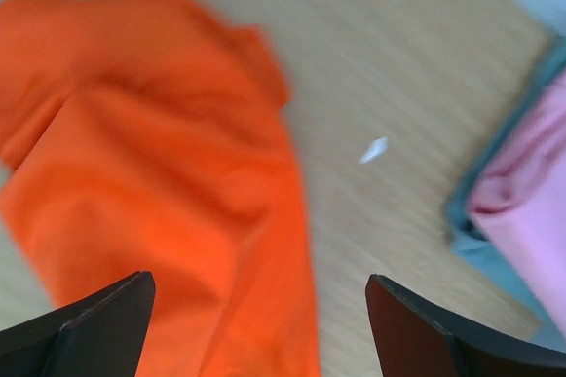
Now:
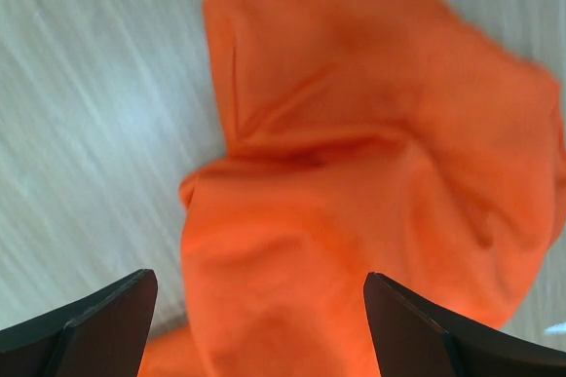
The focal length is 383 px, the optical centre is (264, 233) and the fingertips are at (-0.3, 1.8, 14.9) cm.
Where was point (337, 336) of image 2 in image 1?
[174, 256]
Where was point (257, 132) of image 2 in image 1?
[6, 141]
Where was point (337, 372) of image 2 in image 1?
[193, 283]
